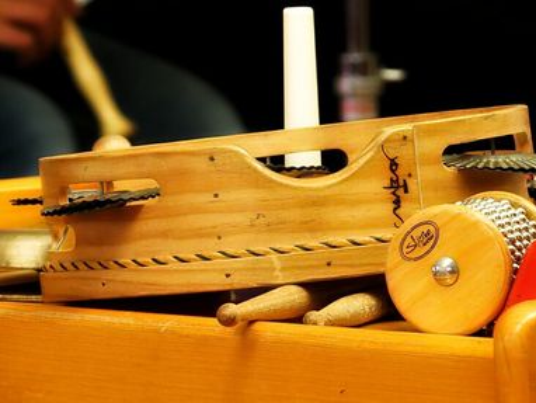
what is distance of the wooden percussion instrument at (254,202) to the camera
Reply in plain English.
In this image, the depth of the wooden percussion instrument at (254,202) is roughly 104.9 centimetres.
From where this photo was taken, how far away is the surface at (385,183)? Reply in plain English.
The surface at (385,183) is at a depth of 102.8 centimetres.
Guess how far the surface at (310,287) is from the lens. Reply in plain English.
Judging by eye, the surface at (310,287) is 104.7 centimetres from the camera.
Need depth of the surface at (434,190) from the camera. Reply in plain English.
The range from the camera to the surface at (434,190) is 103.1 centimetres.
